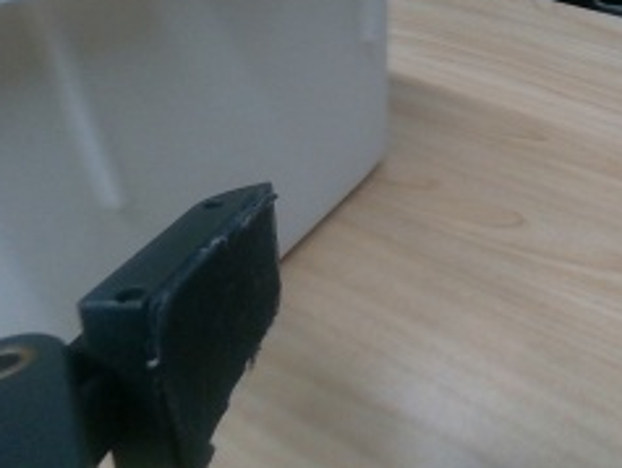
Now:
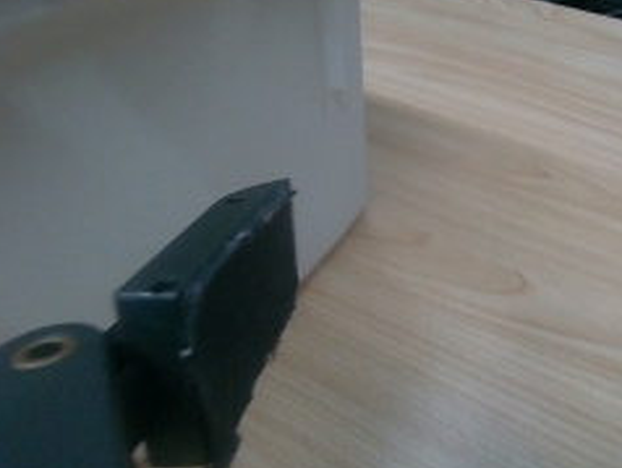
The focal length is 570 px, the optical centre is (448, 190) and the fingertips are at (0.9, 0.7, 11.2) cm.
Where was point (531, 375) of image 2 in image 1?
[526, 287]
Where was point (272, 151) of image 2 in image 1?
[313, 93]
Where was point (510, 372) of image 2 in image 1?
[508, 284]
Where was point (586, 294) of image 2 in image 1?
[574, 229]
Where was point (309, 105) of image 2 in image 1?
[345, 54]
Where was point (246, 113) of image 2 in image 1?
[299, 50]
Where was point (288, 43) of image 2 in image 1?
out of view
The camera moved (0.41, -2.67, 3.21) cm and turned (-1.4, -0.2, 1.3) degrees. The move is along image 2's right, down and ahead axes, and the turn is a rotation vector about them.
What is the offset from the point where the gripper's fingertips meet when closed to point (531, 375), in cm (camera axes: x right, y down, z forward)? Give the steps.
In image 1: (526, 287)
Lens distortion: small
Corrected for the turn = (526, 287) rotated by (1.4, 0.2, -1.3) degrees = (530, 271)
Disparity in y = 271 - 375 = -104 px
Pixels from centre = 271 - 190 = 81 px
Depth = (focal length * move down - pixels from centre * move ahead) / disparity = (570 * (-2.67) - 81 * 3.21) / (-104) = (-1521.9 - 260.01) / (-104) = -1781.91 / (-104) = 17.1 cm
Right of the camera = (x - centre x) * depth / focal length = (531 - 448) * 17.1 / 570 = 2.5 cm
Down from the camera = (y - centre y) * depth / focal length = (375 - 190) * 17.1 / 570 = 5.6 cm
From the fingertips = (right, down, depth) - fingertips = (2.5, 5.6, 17.1) - (0.9, 0.7, 11.2) = (1.6, 4.9, 5.9) cm
If I closed now, would that point be between the fingertips? no
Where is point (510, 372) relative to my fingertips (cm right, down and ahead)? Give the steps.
In image 1: (508, 284)
Lens distortion: small
Corrected for the turn = (508, 284) rotated by (1.4, 0.2, -1.3) degrees = (512, 268)
Disparity in y = 268 - 372 = -104 px
Pixels from centre = 268 - 190 = 78 px
Depth = (focal length * move down - pixels from centre * move ahead) / disparity = (570 * (-2.67) - 78 * 3.21) / (-104) = (-1521.9 - 250.38) / (-104) = -1772.28 / (-104) = 17.0 cm
Right of the camera = (x - centre x) * depth / focal length = (510 - 448) * 17.0 / 570 = 1.8 cm
Down from the camera = (y - centre y) * depth / focal length = (372 - 190) * 17.0 / 570 = 5.4 cm
From the fingertips = (right, down, depth) - fingertips = (1.8, 5.4, 17.0) - (0.9, 0.7, 11.2) = (0.9, 4.7, 5.8) cm
If I closed now, would that point be between the fingertips? no
